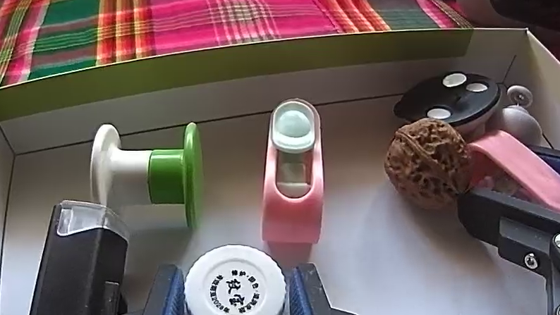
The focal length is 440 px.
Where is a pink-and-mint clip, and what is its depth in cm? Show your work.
Pixel: (293, 168)
Opposite edges: (265, 171), (322, 172)
Apparent size = √((322 − 265)² + (172 − 171)²) = 57 px
Actual size ≈ 1.7 cm
Depth = focal length × actual size / apparent size = 440 × 1.7 / 57 = 13.1 cm
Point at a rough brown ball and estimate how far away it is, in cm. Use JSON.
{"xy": [426, 159], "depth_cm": 13.2}
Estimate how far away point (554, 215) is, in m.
0.102
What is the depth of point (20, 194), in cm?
15.1
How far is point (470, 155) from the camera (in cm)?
13.2
